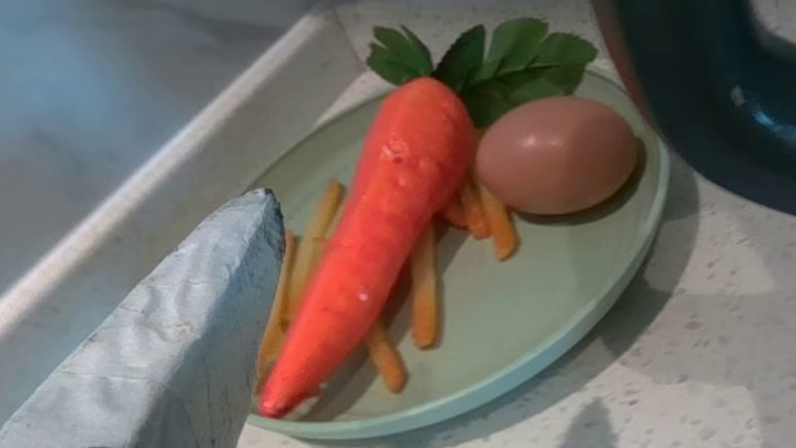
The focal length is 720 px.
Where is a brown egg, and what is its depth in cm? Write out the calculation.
Location: (557, 154)
Edges: (476, 156), (642, 156)
Span in pixels = 642 - 476 = 166 px
Real span ~ 6.3 cm
Depth = focal length * real span / span in pixels = 720 * 6.3 / 166 = 27.3 cm
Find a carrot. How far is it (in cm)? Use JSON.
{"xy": [384, 217], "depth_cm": 26.5}
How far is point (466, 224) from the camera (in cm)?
29.6
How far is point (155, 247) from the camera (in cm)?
35.6
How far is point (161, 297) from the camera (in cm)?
10.2
